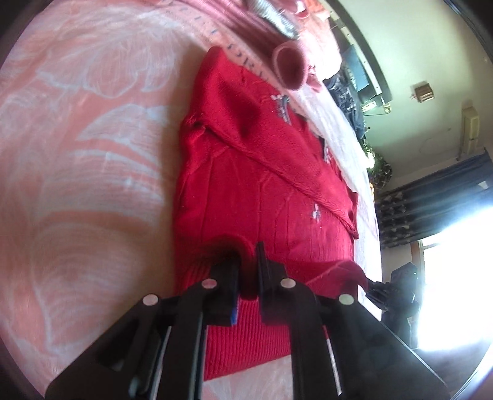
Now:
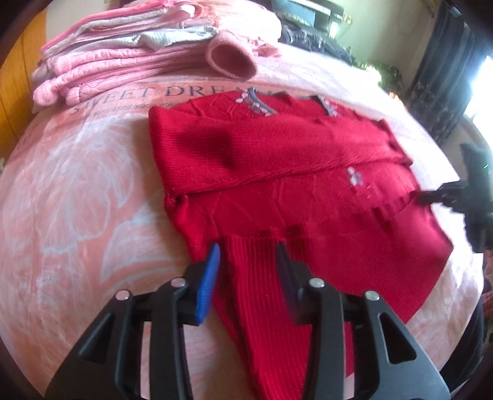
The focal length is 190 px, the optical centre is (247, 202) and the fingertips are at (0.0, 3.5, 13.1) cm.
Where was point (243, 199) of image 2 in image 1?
[240, 165]
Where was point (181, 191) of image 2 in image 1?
[205, 120]
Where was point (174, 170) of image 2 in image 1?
[208, 102]
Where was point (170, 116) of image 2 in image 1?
[226, 64]
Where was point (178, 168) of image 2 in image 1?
[211, 103]
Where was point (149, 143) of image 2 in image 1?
[196, 68]
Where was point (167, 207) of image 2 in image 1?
[184, 124]
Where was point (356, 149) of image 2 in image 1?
[328, 195]
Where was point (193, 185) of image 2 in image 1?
[215, 124]
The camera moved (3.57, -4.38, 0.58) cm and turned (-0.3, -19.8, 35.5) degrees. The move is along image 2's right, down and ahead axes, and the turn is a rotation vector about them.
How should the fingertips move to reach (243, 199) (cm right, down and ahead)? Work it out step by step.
Match in image 1: (240, 165)
Lens distortion: small
With the camera's turn undone = (240, 165) rotated by (0.3, 19.8, -35.5) degrees = (282, 154)
Disparity in y = 154 - 199 = -45 px
Pixels from centre = 154 - 202 = -48 px
Depth = (focal length * move down - pixels from centre * move ahead) / disparity = (190 * (-4.38) - (-48) * 0.58) / (-45) = (-832.2 - (-27.84)) / (-45) = -804.36 / (-45) = 17.9 cm
Right of the camera = (x - centre x) * depth / focal length = (243 - 247) * 17.9 / 190 = -0.4 cm
Down from the camera = (y - centre y) * depth / focal length = (199 - 202) * 17.9 / 190 = -0.3 cm
Offset = (right, down, depth) - fingertips = (-0.4, -0.3, 17.9) - (0.0, 3.5, 13.1) = (-0.4, -3.8, 4.8) cm
Would closing now pinch that exact spot? no
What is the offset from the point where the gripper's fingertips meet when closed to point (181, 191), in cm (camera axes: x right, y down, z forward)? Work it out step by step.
Match in image 1: (205, 120)
Lens distortion: too large to triangulate
Depth: about 15.6 cm
Right of the camera: about -5.6 cm
Down from the camera: about -1.0 cm
Offset = (right, down, depth) - fingertips = (-5.6, -1.0, 15.6) - (0.0, 3.5, 13.1) = (-5.6, -4.5, 2.5) cm
Would closing now pinch that exact spot? no
